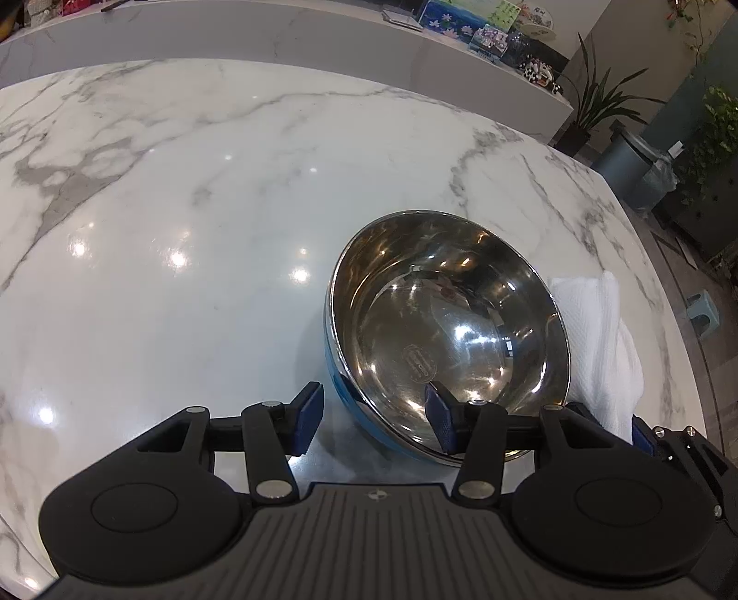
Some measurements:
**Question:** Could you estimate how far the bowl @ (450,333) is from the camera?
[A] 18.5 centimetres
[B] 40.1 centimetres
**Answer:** [A] 18.5 centimetres

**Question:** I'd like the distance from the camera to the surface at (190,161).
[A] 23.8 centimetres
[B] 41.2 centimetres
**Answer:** [A] 23.8 centimetres

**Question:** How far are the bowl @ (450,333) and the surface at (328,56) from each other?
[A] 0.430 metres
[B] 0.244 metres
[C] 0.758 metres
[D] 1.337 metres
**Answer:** [D] 1.337 metres

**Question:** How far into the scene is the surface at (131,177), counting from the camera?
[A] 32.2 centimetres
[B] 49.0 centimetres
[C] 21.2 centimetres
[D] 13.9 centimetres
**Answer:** [C] 21.2 centimetres

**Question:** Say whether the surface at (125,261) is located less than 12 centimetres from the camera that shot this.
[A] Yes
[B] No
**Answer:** [B] No

